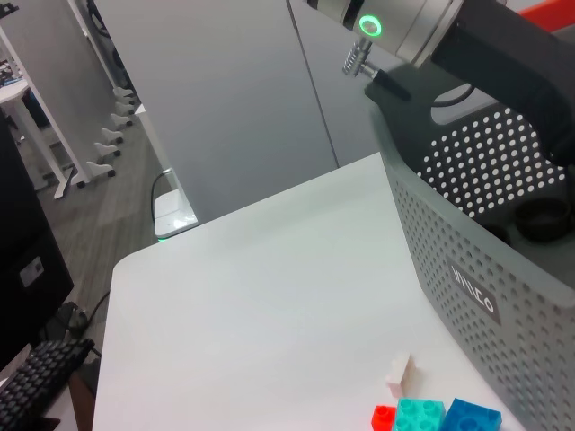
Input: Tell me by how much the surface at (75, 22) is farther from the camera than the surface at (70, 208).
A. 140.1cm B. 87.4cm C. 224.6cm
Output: A
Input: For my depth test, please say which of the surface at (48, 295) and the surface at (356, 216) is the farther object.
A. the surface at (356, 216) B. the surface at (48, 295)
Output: B
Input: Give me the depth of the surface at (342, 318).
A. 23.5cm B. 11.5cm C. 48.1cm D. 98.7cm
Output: C
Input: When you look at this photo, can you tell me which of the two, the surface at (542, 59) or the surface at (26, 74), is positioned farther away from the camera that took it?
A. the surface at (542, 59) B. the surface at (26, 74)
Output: B
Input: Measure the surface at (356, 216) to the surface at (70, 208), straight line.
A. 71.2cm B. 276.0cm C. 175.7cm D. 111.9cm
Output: B
